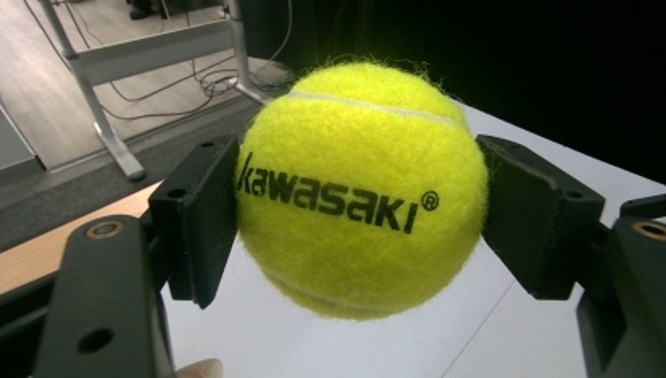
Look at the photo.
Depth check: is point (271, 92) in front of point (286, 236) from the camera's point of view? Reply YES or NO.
NO.

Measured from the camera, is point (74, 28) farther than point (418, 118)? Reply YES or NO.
YES.

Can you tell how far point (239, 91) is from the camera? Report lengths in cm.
In this image, the depth of point (239, 91) is roughly 208 centimeters.

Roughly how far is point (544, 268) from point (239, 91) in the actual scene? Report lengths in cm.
In the real scene, point (544, 268) and point (239, 91) are separated by 217 centimeters, point to point.

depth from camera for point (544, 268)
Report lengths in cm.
The camera sees point (544, 268) at a depth of 8 centimeters.

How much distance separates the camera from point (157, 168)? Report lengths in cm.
The range from the camera to point (157, 168) is 153 centimeters.

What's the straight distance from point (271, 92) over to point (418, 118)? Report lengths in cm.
The distance of point (271, 92) from point (418, 118) is about 208 centimeters.

